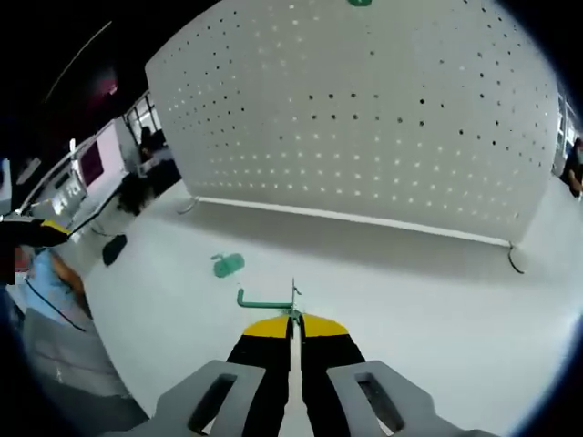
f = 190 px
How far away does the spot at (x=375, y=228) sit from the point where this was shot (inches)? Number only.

10.4

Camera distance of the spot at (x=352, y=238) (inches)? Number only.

10.2

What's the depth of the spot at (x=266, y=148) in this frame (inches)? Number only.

10.4

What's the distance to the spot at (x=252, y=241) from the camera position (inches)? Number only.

11.4

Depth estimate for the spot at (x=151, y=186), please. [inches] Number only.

88.6

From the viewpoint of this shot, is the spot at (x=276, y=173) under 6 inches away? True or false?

false

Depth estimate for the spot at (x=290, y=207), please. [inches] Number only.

12.8

